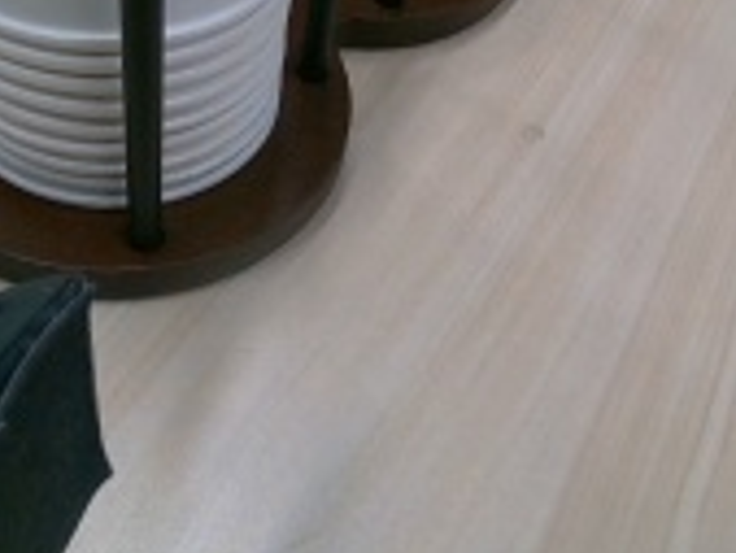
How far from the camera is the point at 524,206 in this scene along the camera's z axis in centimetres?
23.0

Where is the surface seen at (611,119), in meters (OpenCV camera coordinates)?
(0.065, -0.042, 0.254)

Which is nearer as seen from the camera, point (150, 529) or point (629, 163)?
point (150, 529)

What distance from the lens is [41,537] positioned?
8.5 centimetres

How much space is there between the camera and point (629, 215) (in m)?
0.234

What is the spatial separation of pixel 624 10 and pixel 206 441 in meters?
0.186

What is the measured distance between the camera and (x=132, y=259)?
192 millimetres

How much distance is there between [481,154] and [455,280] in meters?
0.041

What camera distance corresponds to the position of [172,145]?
18.6 centimetres

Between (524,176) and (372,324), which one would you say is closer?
(372,324)

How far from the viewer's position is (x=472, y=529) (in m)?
0.179

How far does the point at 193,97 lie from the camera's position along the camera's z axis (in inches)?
7.06

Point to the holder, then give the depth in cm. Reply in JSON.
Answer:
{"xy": [89, 237], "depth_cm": 19.3}

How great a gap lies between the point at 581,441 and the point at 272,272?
75mm

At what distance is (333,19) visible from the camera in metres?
0.217

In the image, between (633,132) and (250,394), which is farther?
(633,132)

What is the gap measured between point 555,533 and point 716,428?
0.046m

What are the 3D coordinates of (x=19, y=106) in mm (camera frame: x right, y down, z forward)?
(-66, -32, 176)
